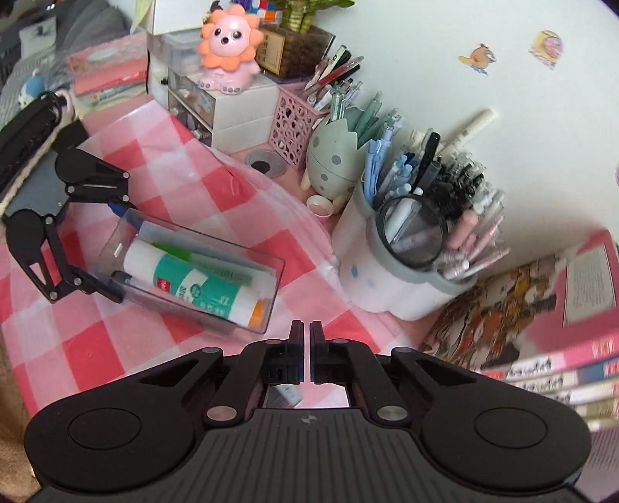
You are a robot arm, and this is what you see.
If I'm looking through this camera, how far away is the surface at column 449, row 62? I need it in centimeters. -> Its depth is about 22.2 centimeters.
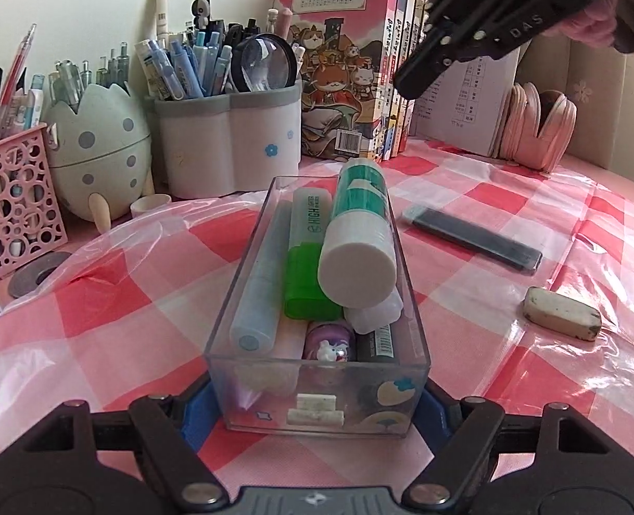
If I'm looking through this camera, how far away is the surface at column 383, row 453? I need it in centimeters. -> Its depth is about 13.2 centimeters.
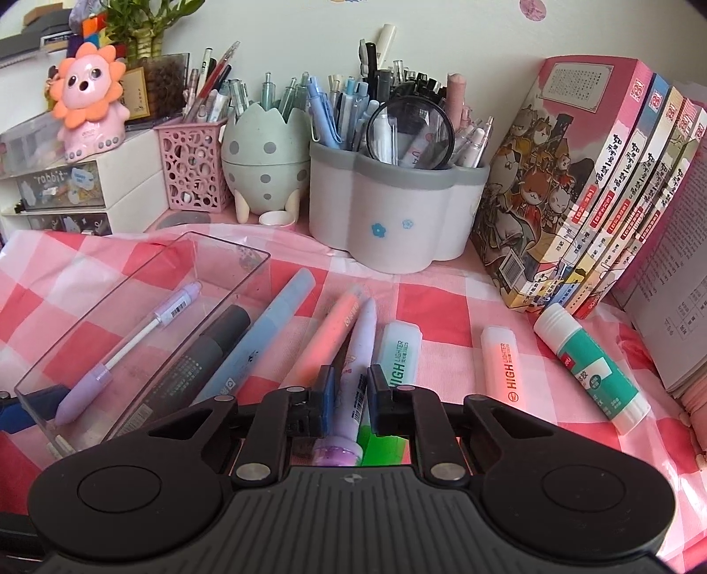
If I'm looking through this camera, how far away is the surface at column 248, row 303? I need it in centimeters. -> Its depth is about 22.8 centimeters.
